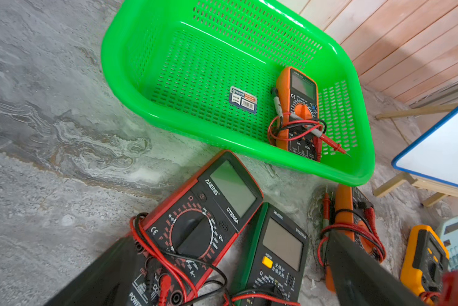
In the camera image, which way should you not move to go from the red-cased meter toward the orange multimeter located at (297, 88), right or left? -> left
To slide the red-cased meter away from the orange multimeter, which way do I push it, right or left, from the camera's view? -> left
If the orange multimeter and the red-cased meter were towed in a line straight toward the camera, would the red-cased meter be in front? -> yes
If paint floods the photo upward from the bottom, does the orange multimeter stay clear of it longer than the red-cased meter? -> yes
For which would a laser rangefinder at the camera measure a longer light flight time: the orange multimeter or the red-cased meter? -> the orange multimeter
